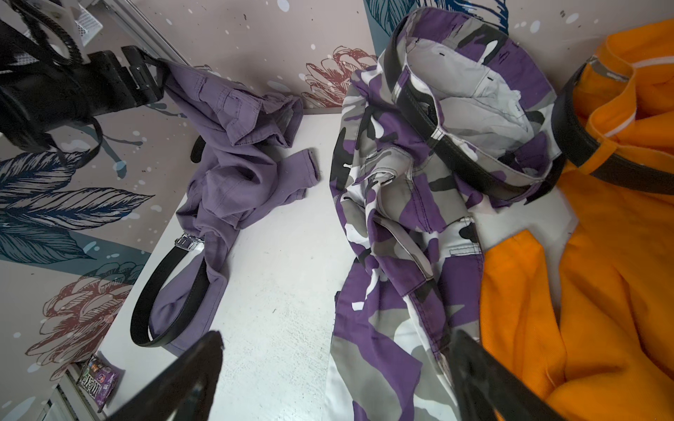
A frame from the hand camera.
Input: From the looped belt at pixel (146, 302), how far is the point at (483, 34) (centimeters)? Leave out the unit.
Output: 79.1
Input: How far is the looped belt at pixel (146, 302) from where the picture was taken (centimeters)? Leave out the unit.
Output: 52.0
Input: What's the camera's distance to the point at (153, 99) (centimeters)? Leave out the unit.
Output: 35.4
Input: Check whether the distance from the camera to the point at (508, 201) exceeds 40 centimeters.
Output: No.
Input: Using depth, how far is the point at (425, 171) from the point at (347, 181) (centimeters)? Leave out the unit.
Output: 12.2
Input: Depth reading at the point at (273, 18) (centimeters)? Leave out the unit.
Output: 46.7
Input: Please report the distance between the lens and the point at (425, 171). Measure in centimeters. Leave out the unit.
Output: 34.4
